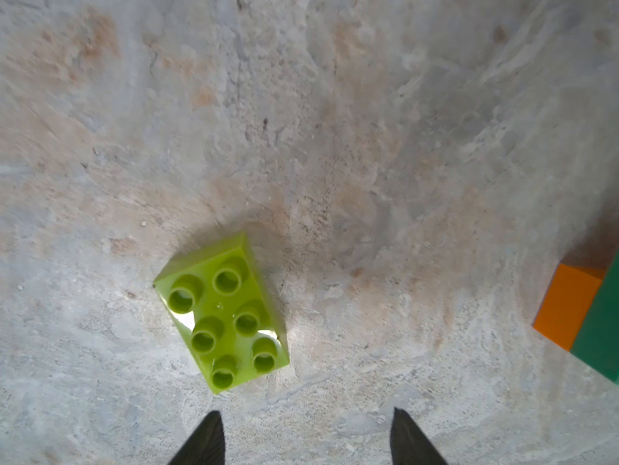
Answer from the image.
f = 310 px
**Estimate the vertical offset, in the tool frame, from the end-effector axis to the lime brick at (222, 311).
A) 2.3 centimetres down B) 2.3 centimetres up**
B

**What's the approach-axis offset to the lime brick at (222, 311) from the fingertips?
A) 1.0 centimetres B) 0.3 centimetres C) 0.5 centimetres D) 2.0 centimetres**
D

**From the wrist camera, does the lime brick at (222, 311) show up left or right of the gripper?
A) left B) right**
A

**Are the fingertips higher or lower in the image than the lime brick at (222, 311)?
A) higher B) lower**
B

